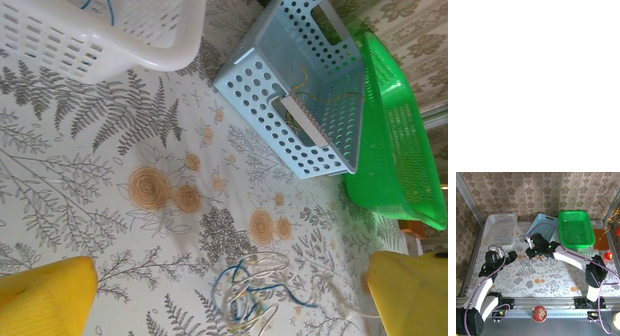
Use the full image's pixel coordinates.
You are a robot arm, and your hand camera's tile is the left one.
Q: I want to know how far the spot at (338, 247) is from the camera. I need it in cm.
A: 42.6 centimeters
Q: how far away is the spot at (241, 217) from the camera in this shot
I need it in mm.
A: 308 millimeters
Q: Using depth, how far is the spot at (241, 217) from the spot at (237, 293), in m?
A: 0.079 meters
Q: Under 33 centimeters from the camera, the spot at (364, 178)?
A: no
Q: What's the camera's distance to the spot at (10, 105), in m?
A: 0.191 meters
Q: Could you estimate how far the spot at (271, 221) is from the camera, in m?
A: 0.340 meters
